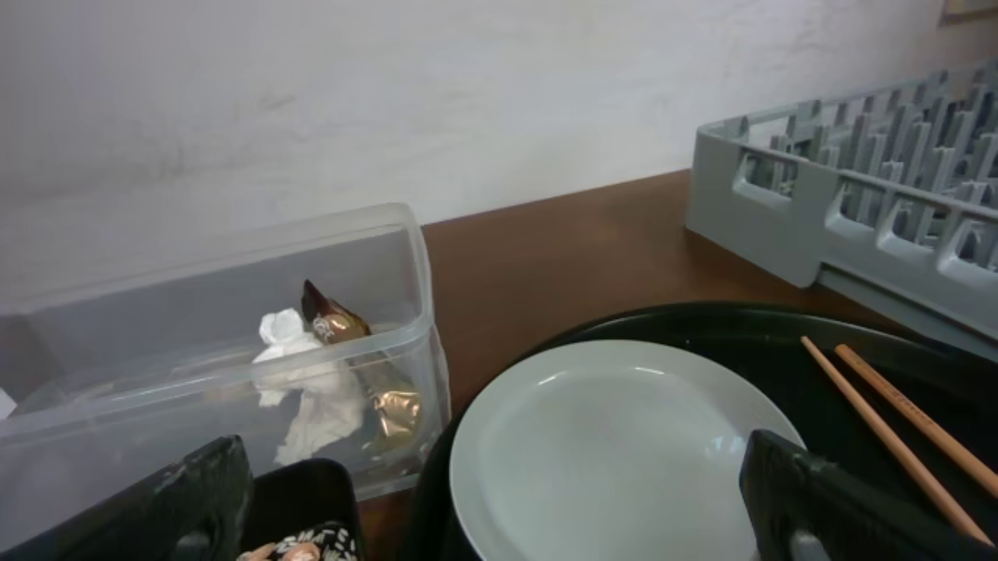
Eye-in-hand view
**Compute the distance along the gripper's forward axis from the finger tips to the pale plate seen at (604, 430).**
About 16.8 centimeters.

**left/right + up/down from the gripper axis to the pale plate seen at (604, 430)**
Shift 6.4 centimeters to the right and 14.6 centimeters down.

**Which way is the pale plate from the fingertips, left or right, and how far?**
I'd say 6.4 centimeters to the right.

